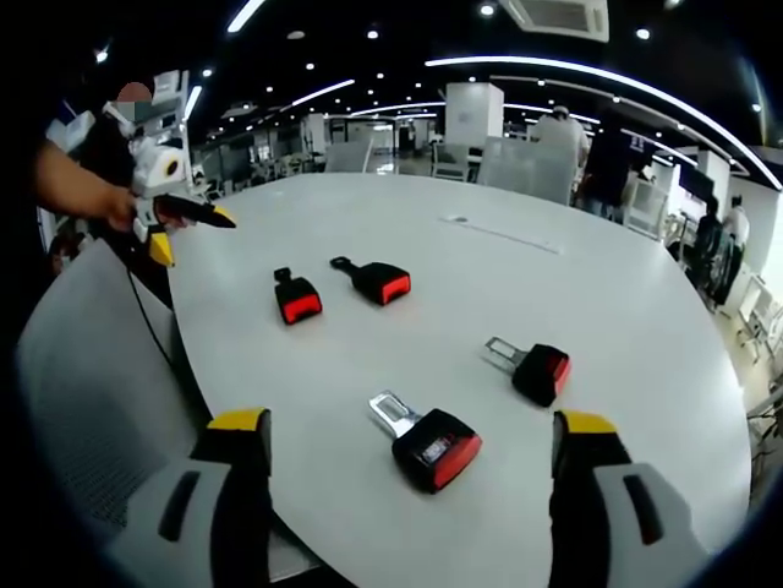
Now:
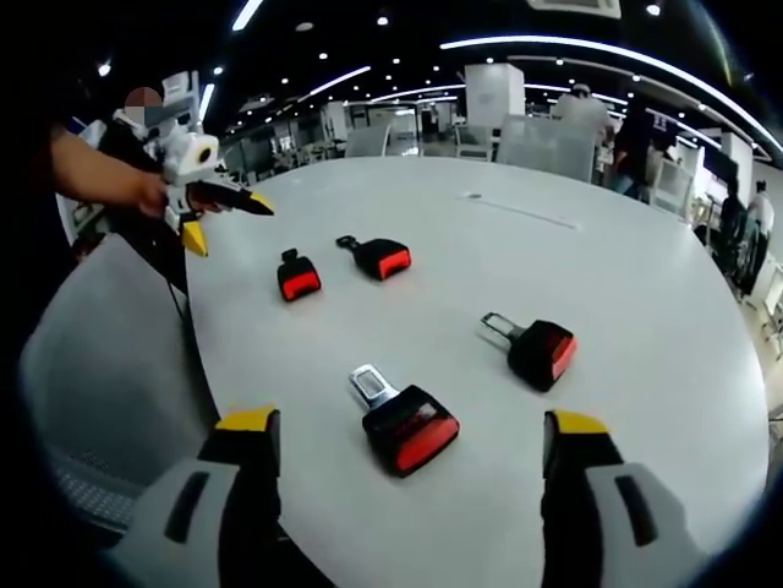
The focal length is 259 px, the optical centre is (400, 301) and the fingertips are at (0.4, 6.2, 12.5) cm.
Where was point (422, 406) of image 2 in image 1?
[449, 427]
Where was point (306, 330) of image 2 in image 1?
[311, 353]
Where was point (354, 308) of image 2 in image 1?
[357, 332]
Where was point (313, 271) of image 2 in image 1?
[315, 294]
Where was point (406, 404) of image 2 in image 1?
[433, 427]
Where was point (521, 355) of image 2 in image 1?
[525, 376]
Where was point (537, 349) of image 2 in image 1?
[541, 371]
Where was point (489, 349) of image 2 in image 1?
[495, 372]
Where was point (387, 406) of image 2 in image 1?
[414, 430]
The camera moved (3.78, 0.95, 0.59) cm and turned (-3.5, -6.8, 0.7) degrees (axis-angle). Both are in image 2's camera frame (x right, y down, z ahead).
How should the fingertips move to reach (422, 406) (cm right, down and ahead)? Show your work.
Same point in image 1: (449, 427)
Lens distortion: small
With the camera's turn undone = (449, 427) rotated by (3.5, 6.8, -0.7) degrees = (481, 411)
Shift in x = 481 - 422 = 59 px
Pixels from centre = 481 - 400 = 81 px
Depth = (focal length * move right - pixels from centre * move ahead) / shift = (259 * 3.78 - 81 * 0.59) / 59 = (979.02 - 47.79) / 59 = 931.23 / 59 = 15.8 cm
Right of the camera ~ 1.4 cm
Down from the camera ~ 6.8 cm
From the fingertips = (right, down, depth) - fingertips = (1.4, 6.8, 15.8) - (0.4, 6.2, 12.5) = (1.0, 0.6, 3.3) cm
Between the fingers? no
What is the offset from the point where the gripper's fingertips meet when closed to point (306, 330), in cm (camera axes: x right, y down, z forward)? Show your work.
Same point in image 1: (311, 353)
Lens distortion: small
With the camera's turn undone = (311, 353) rotated by (3.5, 6.8, -0.7) degrees = (345, 336)
Shift in x = 345 - 306 = 39 px
Pixels from centre = 345 - 400 = -55 px
Depth = (focal length * move right - pixels from centre * move ahead) / shift = (259 * 3.78 - (-55) * 0.59) / 39 = (979.02 - (-32.45)) / 39 = 1011.47 / 39 = 25.9 cm
Right of the camera ~ -9.9 cm
Down from the camera ~ 3.0 cm
From the fingertips = (right, down, depth) - fingertips = (-9.9, 3.0, 25.9) - (0.4, 6.2, 12.5) = (-10.3, -3.2, 13.4) cm
Between the fingers? no
